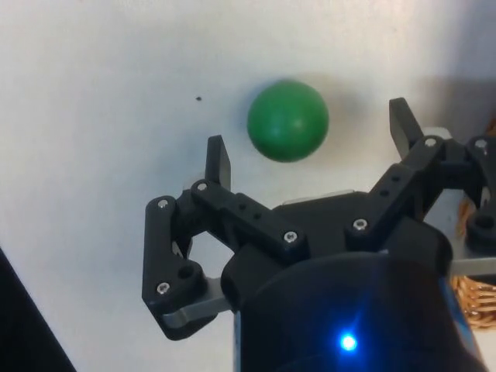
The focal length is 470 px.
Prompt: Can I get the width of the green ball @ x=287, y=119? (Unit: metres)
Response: 0.044

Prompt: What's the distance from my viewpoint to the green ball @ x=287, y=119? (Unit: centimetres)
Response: 23.6

